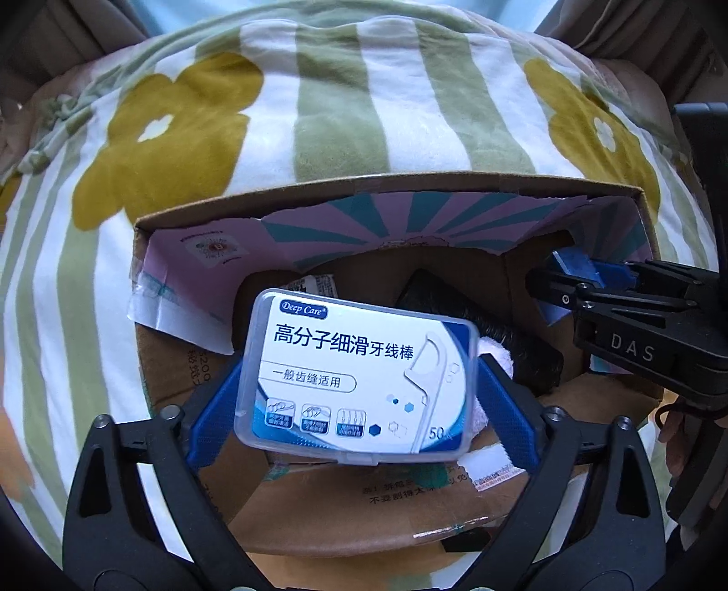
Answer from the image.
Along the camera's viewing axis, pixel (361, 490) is 14.0 centimeters out.
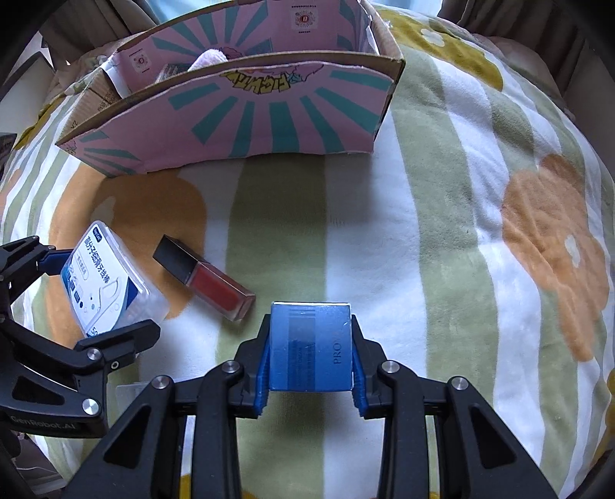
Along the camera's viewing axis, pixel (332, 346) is 9.0 centimeters out.
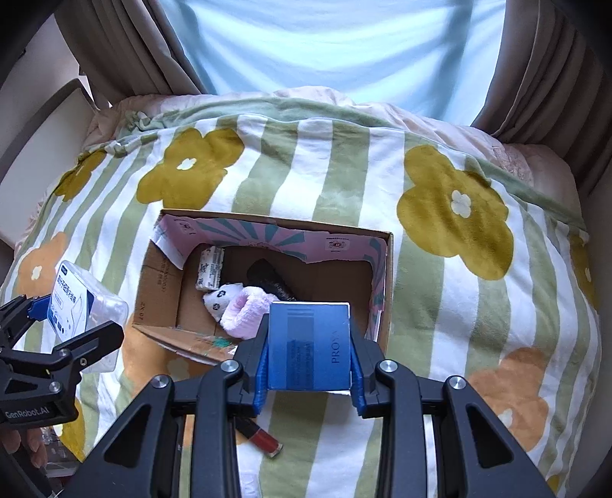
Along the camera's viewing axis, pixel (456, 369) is 27.0 centimeters out.
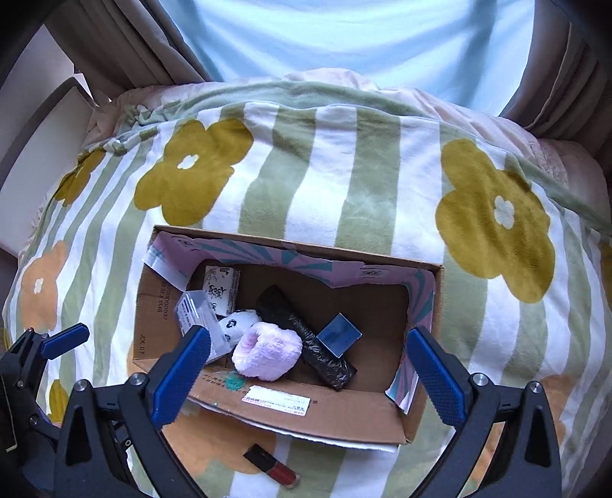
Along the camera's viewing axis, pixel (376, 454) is 21.5 centimeters out.
